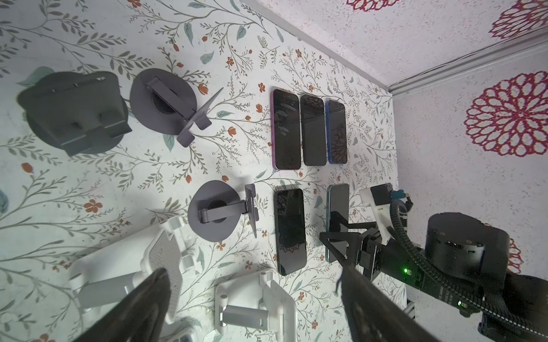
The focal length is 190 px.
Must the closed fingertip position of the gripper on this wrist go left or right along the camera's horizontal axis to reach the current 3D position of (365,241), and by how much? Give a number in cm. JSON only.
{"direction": "right", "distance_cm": 17.7}

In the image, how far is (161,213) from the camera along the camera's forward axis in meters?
0.25

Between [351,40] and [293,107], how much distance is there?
1.005 ft

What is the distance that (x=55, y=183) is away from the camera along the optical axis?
7.81 inches

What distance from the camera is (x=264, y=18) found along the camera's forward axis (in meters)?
0.38

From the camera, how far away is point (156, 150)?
25.4 centimetres

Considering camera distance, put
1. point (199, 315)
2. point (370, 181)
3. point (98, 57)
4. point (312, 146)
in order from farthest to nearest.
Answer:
1. point (370, 181)
2. point (312, 146)
3. point (199, 315)
4. point (98, 57)

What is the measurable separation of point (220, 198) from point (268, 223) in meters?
0.10

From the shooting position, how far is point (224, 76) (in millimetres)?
319

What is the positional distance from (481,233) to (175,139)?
1.292 ft

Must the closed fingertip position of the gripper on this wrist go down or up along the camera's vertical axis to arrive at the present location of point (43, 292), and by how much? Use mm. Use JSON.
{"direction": "down", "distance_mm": 63}

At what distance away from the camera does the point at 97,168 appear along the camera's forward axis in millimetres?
218

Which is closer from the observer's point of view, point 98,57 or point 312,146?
point 98,57

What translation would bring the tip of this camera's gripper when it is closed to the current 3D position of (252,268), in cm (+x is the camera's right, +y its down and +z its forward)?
(-0.8, 10.5, 22.8)

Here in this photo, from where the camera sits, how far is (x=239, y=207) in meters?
0.29

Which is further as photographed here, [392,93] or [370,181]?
[392,93]

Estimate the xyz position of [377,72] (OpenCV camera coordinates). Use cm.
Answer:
(41.1, -31.4, 65.6)

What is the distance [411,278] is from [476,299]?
0.07 m

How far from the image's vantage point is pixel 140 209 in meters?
0.24

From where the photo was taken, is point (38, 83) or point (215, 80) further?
point (215, 80)

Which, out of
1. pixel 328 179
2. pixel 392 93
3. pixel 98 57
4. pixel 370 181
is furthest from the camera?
pixel 392 93

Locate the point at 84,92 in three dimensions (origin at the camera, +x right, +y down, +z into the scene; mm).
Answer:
(-125, -53, 139)

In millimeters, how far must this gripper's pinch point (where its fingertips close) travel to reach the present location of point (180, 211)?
201

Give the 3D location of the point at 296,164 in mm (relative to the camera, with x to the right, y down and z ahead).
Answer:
(79, -9, 389)

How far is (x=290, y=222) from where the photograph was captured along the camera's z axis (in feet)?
1.20

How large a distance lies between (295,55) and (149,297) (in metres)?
0.47

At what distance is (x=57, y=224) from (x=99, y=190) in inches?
1.80
